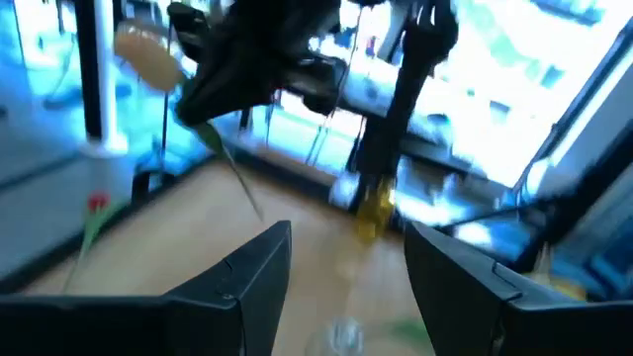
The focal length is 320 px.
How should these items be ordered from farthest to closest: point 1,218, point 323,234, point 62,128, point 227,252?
1. point 62,128
2. point 1,218
3. point 323,234
4. point 227,252

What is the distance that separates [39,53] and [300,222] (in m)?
3.945

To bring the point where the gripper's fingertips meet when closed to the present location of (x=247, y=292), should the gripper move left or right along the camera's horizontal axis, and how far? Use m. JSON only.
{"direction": "left", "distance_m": 0.024}

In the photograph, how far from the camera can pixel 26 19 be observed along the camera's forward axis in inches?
120.21

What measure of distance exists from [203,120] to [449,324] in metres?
0.213

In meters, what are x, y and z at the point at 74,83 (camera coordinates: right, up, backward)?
(-2.260, 0.903, -2.923)

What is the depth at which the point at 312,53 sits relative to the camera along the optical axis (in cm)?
24.7

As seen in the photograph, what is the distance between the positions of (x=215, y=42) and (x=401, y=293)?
19.90 inches

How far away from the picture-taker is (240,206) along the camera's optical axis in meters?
0.654

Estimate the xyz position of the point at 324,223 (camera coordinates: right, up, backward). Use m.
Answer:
(0.012, -0.091, -0.682)

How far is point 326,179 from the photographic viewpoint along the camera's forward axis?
82.2 cm

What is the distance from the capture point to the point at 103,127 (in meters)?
2.166

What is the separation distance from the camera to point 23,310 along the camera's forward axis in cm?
3.5

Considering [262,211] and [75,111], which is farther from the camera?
[75,111]

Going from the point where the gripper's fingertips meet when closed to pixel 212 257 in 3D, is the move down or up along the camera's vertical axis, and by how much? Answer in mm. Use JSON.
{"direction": "down", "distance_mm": 105}

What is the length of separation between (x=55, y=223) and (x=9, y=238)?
6.82 inches

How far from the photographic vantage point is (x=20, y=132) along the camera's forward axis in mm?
2099

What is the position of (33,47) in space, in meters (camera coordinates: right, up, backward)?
(-2.845, 1.326, -3.152)

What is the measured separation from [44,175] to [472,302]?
2.397 meters

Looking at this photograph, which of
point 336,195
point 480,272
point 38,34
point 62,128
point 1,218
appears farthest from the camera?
point 38,34

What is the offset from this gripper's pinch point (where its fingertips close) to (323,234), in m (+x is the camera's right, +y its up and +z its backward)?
(-0.001, -0.090, -0.542)

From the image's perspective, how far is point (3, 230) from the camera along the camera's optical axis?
4.750 ft

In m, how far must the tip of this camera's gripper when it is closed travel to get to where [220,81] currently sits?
0.173

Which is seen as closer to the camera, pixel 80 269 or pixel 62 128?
pixel 80 269

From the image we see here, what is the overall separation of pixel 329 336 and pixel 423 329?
16.5cm

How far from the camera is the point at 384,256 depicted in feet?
2.123

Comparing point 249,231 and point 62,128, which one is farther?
point 62,128
